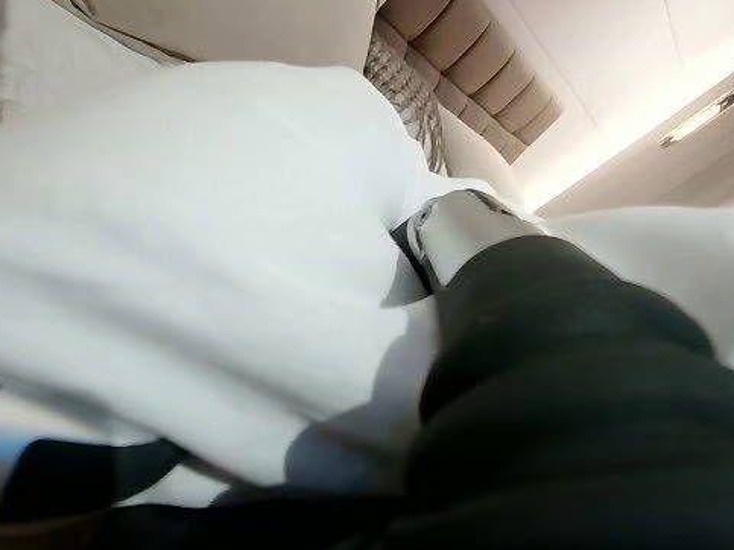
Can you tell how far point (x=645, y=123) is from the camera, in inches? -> 106.1 in.
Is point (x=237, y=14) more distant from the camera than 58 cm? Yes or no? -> Yes.
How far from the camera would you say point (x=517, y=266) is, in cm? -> 6.3 cm.
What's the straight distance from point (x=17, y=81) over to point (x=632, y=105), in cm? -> 274.8 cm.
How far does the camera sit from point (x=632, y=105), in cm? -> 249.9 cm.
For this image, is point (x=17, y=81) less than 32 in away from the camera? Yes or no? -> Yes.
